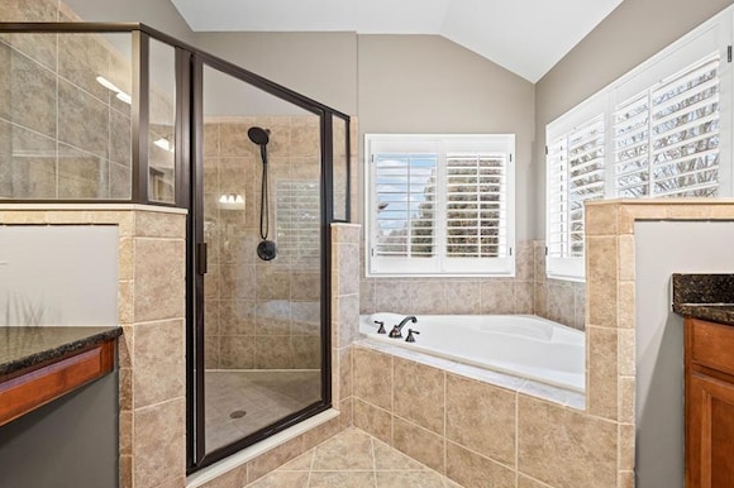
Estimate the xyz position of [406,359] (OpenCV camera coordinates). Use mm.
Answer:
(210, 619, 1756)

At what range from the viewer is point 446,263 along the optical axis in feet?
9.31

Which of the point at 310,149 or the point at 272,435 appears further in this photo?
the point at 310,149

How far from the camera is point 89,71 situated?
52.0 inches

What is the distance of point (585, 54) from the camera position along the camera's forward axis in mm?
2343

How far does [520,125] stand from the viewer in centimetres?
289

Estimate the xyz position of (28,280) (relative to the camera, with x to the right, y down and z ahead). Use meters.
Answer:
(-1.23, 0.13, 1.16)

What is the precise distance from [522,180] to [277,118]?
208 centimetres

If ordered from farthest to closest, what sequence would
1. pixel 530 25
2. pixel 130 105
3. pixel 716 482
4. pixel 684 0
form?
1. pixel 530 25
2. pixel 684 0
3. pixel 130 105
4. pixel 716 482

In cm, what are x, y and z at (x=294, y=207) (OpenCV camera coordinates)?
(-47, -23, 209)

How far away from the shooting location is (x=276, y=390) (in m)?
2.05

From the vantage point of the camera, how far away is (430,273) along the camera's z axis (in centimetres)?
282

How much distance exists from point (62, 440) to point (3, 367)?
0.57 metres

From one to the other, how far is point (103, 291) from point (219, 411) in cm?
85

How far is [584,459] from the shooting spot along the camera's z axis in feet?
3.93

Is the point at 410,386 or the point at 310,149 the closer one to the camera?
the point at 410,386

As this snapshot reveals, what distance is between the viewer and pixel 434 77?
286 cm

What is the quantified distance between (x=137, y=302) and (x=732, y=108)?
250 cm

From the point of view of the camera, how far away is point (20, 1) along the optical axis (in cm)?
131

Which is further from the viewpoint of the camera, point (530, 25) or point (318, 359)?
point (530, 25)

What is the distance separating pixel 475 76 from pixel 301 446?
3.03 m

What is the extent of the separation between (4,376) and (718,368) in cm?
199

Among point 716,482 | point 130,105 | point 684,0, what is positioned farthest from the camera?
point 684,0
